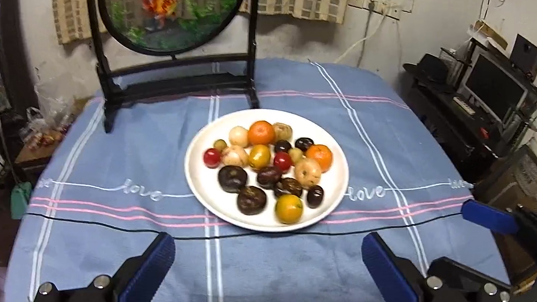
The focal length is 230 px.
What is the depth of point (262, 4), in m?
0.823
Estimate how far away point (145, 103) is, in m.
0.491
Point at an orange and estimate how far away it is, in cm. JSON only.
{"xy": [320, 153], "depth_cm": 36.2}
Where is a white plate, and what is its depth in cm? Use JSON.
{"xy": [201, 179], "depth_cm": 34.4}
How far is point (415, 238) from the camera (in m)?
0.304
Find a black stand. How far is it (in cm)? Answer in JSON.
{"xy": [117, 97], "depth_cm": 45.1}
